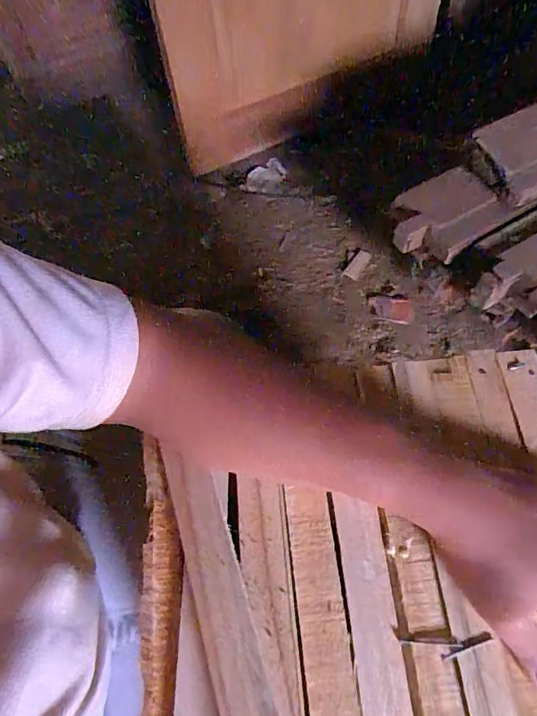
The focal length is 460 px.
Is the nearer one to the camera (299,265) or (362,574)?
(362,574)

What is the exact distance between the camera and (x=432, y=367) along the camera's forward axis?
40.3 cm

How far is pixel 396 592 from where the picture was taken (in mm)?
326

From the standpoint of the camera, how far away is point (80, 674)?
371 millimetres

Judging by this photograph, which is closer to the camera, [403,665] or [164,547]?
[403,665]

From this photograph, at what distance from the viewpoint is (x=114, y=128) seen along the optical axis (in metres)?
0.514

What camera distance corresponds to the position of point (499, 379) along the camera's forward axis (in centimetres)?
39.1

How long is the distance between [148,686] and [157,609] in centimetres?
4.5

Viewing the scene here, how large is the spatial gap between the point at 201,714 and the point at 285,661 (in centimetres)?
6.2

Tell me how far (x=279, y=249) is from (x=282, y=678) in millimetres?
886

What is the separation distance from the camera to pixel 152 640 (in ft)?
1.056

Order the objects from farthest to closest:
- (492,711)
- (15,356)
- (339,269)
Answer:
1. (339,269)
2. (492,711)
3. (15,356)

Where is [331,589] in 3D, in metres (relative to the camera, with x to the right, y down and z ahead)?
(0.045, 0.165, 0.330)

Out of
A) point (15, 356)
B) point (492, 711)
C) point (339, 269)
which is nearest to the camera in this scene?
point (15, 356)

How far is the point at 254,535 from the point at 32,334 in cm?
20.7

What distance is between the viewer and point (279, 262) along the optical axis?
1108 mm

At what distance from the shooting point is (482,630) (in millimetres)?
310

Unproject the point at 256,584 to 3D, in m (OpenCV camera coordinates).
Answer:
(-0.009, 0.161, 0.328)

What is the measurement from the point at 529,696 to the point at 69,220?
703 millimetres

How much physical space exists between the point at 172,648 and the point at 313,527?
12.7 cm

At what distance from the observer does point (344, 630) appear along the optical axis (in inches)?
12.48

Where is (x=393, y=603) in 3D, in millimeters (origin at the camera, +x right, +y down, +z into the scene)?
(88, 172, 323)

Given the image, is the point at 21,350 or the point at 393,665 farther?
the point at 393,665
